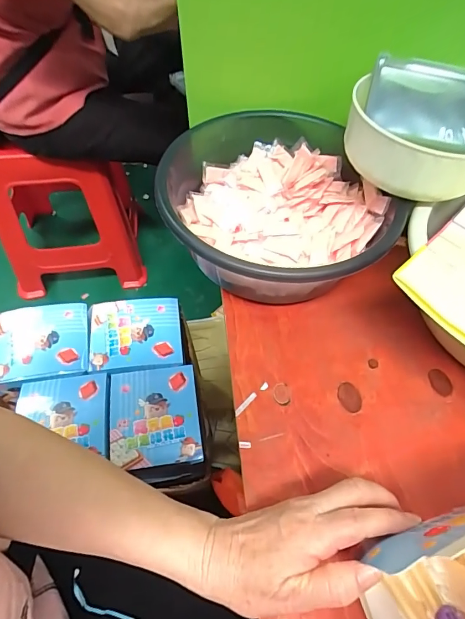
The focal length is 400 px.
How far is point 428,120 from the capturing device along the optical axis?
49.1 cm

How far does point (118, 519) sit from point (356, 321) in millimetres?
310

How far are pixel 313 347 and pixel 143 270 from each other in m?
0.901

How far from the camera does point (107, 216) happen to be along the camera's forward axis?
42.21 inches

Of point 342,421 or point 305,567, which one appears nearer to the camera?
point 305,567

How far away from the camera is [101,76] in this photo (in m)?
0.816

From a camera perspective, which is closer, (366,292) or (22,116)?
(366,292)

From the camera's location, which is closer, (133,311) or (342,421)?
(342,421)

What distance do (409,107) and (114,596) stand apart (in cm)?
62.7

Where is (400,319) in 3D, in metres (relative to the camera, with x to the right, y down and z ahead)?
(0.191, 0.011, 0.450)

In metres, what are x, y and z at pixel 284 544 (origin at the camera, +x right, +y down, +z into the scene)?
(0.034, 0.156, 0.263)

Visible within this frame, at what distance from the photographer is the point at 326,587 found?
24.7 centimetres

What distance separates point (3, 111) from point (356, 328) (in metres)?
0.791

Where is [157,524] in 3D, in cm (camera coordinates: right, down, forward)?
(-5.5, 15.7, 29.0)

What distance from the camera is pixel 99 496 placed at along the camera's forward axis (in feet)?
0.964

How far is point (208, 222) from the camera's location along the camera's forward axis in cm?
47.8

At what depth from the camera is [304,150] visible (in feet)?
1.654

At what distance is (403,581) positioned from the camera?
0.259 m

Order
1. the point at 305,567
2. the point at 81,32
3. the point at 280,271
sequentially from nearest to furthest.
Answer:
1. the point at 305,567
2. the point at 280,271
3. the point at 81,32

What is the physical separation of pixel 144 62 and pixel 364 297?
0.790 m

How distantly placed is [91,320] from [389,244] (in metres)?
0.566

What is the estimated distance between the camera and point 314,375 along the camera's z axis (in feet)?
1.358

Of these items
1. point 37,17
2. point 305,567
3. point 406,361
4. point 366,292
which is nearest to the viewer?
point 305,567
